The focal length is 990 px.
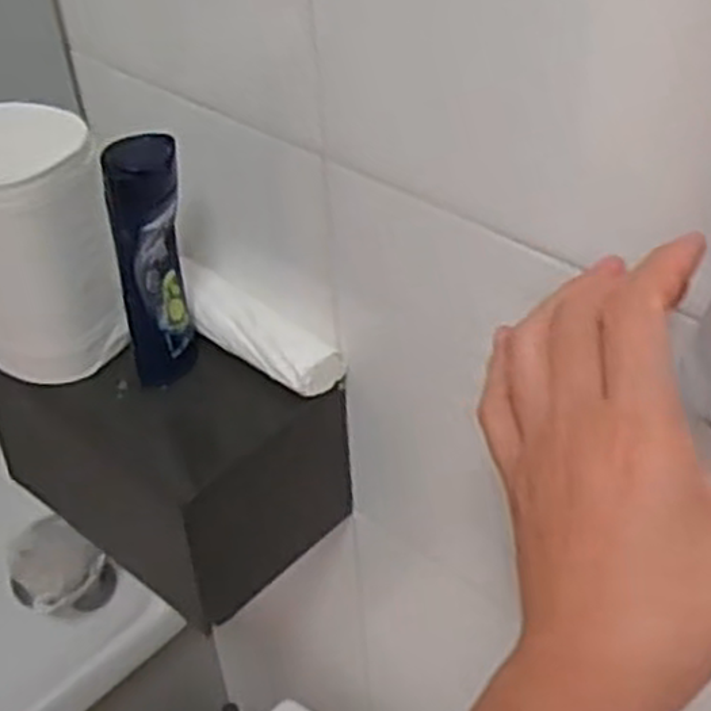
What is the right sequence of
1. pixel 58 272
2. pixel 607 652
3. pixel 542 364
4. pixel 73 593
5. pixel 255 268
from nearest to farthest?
1. pixel 607 652
2. pixel 542 364
3. pixel 58 272
4. pixel 255 268
5. pixel 73 593

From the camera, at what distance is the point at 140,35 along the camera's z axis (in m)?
0.60

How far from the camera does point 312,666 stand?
0.87 meters

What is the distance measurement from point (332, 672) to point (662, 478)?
0.63 meters

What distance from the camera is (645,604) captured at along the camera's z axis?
276mm

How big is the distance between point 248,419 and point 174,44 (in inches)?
9.29

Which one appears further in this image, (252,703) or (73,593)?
(252,703)

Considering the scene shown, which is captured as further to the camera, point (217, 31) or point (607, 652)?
point (217, 31)

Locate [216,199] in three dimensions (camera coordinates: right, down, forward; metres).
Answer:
(-0.079, -0.087, 0.573)

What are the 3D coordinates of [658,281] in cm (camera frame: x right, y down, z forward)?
(9.2, -2.2, 30.2)

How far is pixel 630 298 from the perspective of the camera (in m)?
0.30

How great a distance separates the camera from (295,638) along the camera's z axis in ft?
2.83

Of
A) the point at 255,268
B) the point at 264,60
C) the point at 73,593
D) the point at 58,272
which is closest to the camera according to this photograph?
the point at 58,272

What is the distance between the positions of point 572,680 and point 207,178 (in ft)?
1.25

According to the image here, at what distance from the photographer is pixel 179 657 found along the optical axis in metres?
0.94

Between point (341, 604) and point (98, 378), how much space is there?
28.8 cm

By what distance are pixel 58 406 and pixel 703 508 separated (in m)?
0.40

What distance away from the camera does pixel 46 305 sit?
53.8 centimetres

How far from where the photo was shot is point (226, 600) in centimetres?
59.4

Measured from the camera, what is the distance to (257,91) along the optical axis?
25.69 inches

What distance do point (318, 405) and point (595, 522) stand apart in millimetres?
295

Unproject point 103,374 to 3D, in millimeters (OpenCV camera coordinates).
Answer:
(-144, 11, 572)
